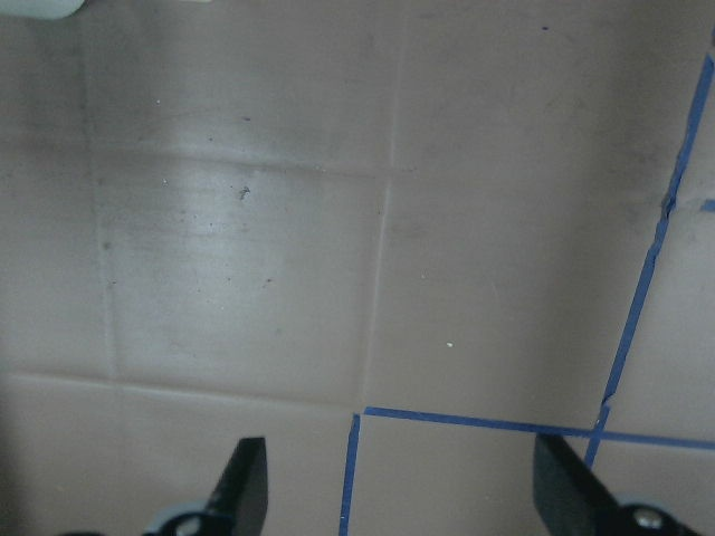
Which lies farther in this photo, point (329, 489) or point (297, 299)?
point (329, 489)

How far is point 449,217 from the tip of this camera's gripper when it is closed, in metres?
0.303

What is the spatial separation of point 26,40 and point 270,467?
1.467 ft

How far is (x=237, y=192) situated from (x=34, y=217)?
0.187m

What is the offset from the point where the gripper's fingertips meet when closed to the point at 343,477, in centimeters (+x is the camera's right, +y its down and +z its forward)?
(-2.9, 16.2, 38.7)

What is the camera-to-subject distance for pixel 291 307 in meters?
0.478

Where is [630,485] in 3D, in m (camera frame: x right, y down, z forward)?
(0.280, 0.222, 0.532)

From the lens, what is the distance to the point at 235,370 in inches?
19.92

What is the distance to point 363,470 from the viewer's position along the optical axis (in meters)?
0.543

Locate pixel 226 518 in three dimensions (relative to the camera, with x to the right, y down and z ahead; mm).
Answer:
(-29, 54, 111)

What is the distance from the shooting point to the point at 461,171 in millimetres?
424

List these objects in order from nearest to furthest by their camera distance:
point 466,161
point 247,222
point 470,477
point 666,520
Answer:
point 666,520, point 466,161, point 247,222, point 470,477

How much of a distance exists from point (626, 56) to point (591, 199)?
0.110 metres

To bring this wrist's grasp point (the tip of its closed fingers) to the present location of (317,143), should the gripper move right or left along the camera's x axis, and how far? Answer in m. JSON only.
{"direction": "left", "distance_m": 0.046}

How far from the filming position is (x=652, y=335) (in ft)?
1.537

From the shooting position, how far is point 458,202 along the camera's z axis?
433mm

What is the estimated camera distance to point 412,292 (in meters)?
0.466

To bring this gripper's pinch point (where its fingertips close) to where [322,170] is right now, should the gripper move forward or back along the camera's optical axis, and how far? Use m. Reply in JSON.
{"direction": "forward", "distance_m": 0.269}

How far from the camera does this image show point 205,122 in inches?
16.56

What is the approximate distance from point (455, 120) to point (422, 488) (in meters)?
0.376

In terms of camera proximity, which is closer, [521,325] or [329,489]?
[521,325]

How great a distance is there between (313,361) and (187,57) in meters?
0.285

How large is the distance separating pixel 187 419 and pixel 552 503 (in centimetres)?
46.5

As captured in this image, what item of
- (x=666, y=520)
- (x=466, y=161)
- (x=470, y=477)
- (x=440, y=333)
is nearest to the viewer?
(x=666, y=520)

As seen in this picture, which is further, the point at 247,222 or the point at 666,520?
the point at 247,222

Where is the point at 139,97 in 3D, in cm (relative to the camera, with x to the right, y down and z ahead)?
(-17.7, -13.8, 41.6)

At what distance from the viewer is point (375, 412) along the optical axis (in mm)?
515
